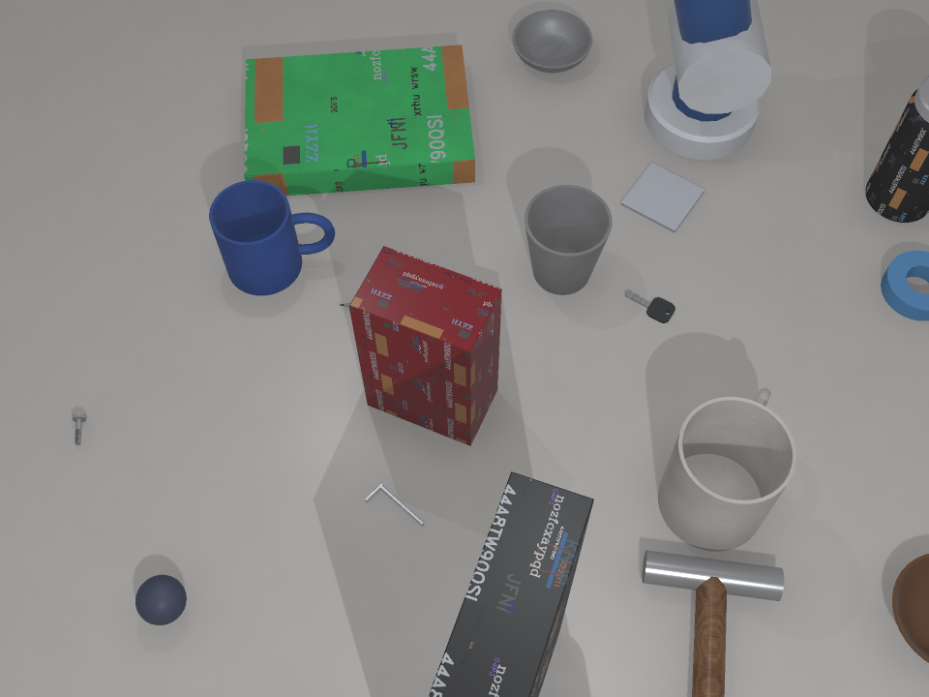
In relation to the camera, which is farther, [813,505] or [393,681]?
[813,505]

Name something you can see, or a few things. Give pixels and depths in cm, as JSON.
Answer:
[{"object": "hammer", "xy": [711, 604], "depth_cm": 86.9}, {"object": "book", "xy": [358, 120], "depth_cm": 110.5}]

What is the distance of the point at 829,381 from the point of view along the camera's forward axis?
39.18 inches

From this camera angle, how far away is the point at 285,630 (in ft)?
2.909

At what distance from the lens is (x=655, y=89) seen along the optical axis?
1.123 m

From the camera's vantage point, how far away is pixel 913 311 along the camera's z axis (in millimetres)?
1016

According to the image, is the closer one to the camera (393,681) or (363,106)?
(393,681)

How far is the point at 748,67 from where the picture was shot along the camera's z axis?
1.016m

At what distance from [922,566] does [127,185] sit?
0.823 meters

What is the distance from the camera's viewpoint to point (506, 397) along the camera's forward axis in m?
0.989

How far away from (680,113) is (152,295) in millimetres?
553

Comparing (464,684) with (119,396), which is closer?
(464,684)

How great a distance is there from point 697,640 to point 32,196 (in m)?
0.767

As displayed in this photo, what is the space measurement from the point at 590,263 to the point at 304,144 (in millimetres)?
316

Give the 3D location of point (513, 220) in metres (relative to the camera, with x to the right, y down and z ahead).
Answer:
(0.049, -0.127, 1.086)

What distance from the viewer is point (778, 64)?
1.186 metres

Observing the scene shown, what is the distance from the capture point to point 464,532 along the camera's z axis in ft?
3.040

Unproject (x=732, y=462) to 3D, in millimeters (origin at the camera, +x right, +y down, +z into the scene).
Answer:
(233, 99, 952)
